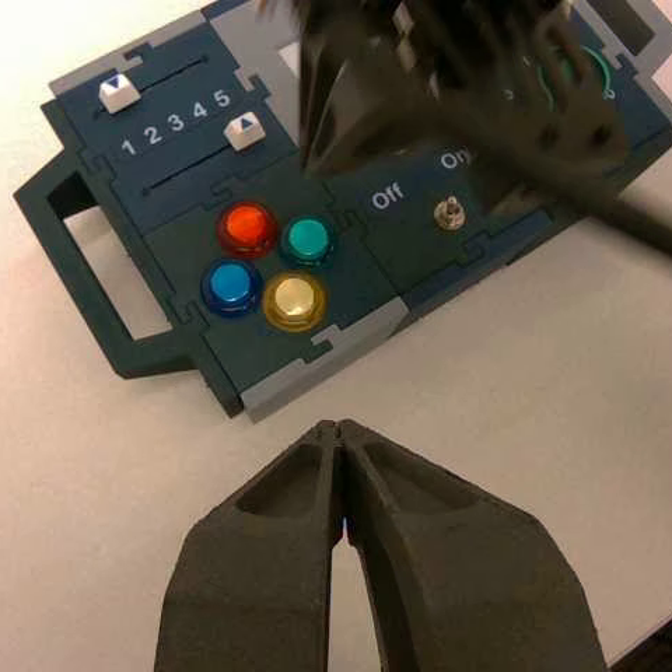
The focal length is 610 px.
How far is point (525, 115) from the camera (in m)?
0.166
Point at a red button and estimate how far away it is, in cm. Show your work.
Location: (248, 230)
Edge pixels: (217, 230), (277, 230)
Apparent span = 277 - 217 = 60 px
Physical span: about 3.2 cm
Depth = focal length * physical span / apparent span = 610 * 3.2 / 60 = 32.5 cm
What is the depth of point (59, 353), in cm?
40.0
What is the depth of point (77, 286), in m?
0.320
